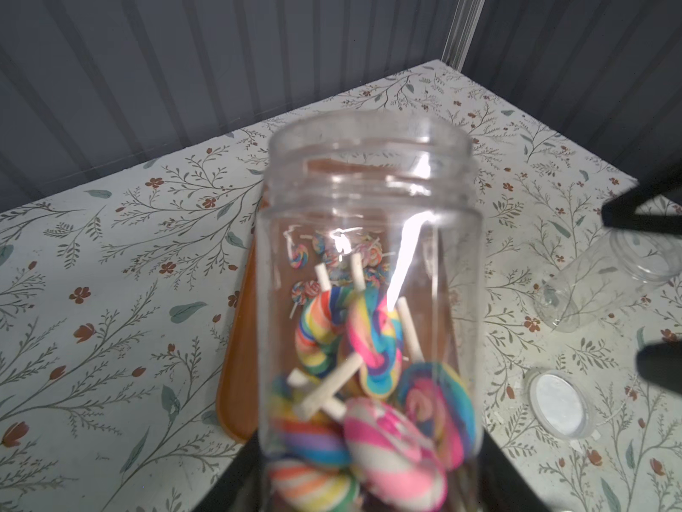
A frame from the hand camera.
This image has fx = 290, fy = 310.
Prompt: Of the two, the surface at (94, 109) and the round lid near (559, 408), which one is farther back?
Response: The surface at (94, 109)

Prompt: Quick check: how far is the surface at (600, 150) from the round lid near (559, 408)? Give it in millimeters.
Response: About 498 millimetres

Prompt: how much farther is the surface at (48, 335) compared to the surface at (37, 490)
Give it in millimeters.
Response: About 55 millimetres

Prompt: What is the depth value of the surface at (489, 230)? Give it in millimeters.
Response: About 366 millimetres

